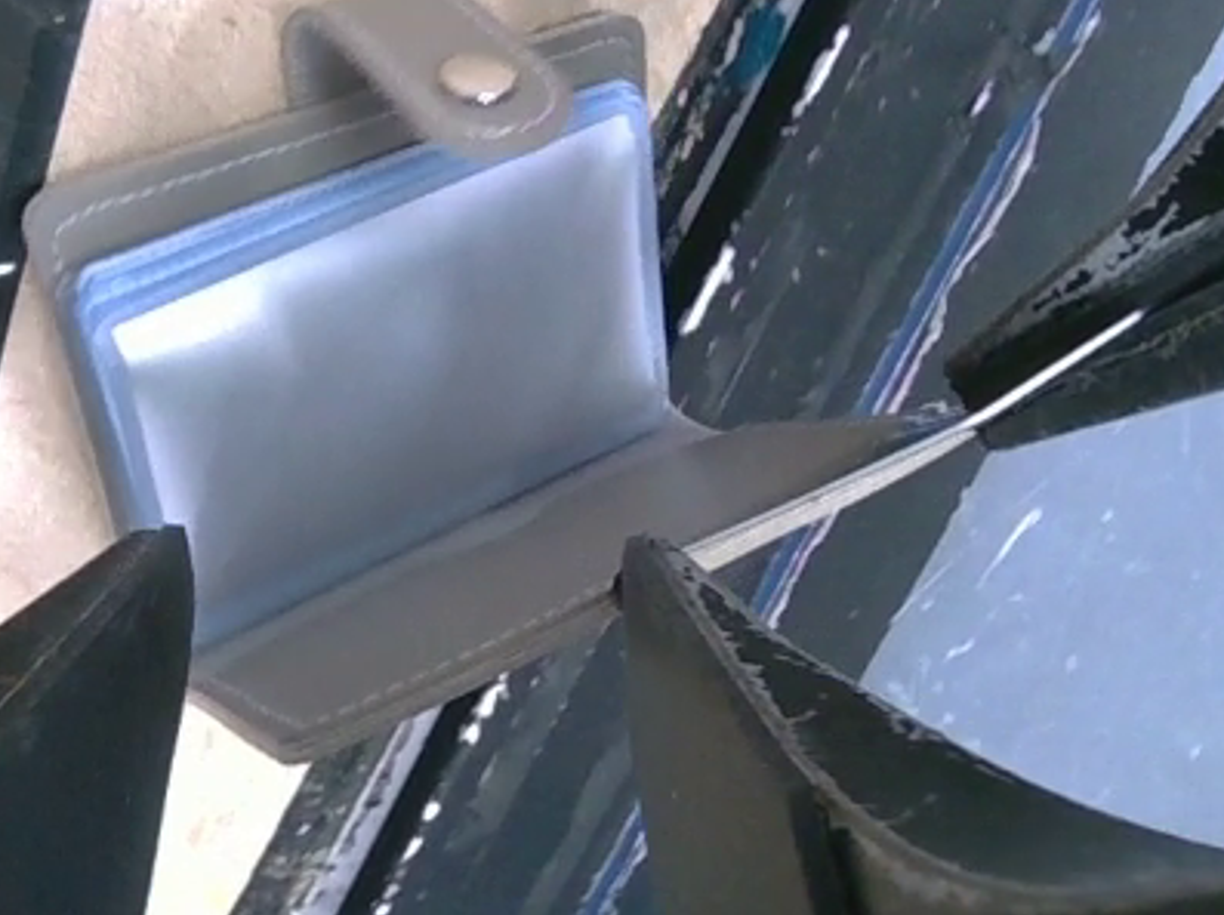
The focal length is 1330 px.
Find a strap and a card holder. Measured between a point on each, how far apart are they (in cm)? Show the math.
Strap: at (417, 44), depth: about 17.3 cm
Card holder: at (356, 284), depth: about 19.0 cm
Gap in the image plane: about 3.2 cm
Depth gap = 19.0 - 17.3 = 1.7 cm
Straight-line distance = sqrt(gap in the image plane^2 + depth gap^2) = sqrt(3.2^2 + 1.7^2) = 3.6 cm
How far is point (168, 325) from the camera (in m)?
0.176
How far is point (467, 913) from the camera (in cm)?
28.0
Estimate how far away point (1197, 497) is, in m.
0.389
